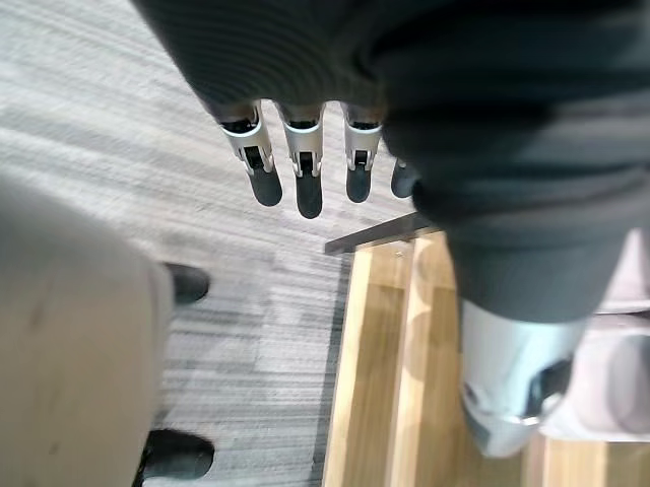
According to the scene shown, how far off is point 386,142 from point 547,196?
31 mm

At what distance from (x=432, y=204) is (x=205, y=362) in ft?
1.802

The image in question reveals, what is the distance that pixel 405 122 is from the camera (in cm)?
5.5

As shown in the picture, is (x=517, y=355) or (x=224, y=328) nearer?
(x=517, y=355)

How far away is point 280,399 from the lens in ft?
1.836

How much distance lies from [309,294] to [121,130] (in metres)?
0.421

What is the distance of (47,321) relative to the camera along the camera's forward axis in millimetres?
133

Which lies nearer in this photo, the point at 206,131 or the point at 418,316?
the point at 418,316

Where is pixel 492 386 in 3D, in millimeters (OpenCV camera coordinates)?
(34, 29, 67)

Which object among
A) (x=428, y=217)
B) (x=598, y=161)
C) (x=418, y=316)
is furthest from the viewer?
(x=418, y=316)

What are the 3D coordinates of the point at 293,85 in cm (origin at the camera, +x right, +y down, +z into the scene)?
(-1.0, -4.0, 7.3)

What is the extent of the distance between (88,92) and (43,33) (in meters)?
0.108

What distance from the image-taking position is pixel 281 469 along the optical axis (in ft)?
1.809

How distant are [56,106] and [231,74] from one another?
1.953ft

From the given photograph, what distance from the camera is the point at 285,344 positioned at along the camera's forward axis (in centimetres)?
57.0

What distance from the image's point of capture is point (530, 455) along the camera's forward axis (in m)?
0.217

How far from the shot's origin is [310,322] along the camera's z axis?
59.3cm

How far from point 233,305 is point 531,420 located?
0.525 meters

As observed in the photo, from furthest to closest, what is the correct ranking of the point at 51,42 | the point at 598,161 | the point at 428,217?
the point at 51,42 > the point at 428,217 > the point at 598,161

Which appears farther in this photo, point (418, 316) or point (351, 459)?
point (351, 459)

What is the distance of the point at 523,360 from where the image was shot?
6.1 centimetres

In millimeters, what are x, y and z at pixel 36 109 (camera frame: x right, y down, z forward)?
(-451, -215, 459)

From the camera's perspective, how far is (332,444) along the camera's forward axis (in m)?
0.494
